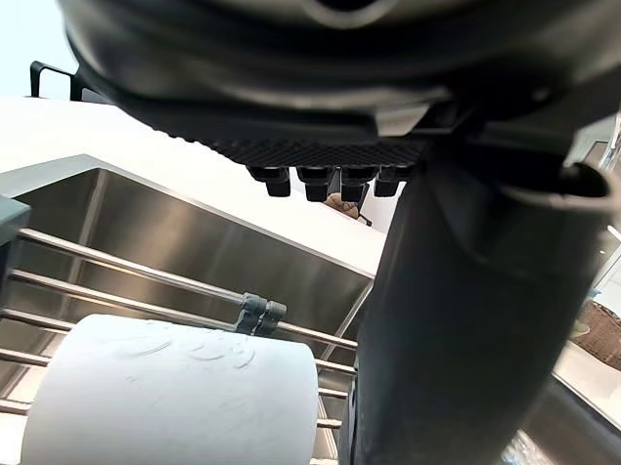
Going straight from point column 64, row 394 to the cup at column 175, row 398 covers 4cm.
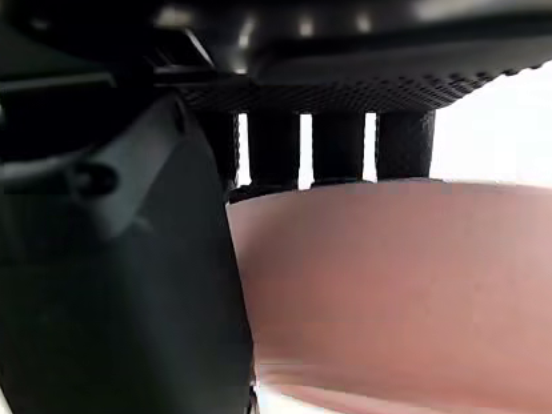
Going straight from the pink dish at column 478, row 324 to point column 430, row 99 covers 4cm.
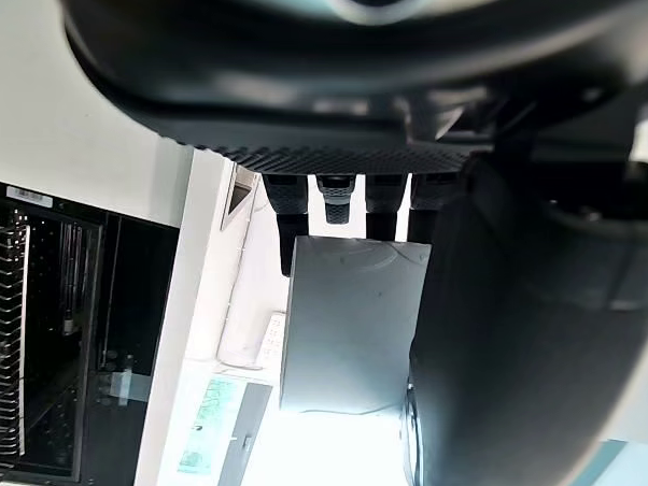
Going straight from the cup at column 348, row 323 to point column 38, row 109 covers 51cm.
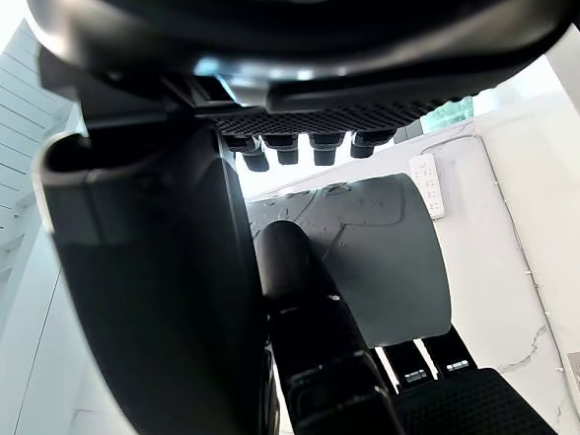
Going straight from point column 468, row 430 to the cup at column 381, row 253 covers 8cm.
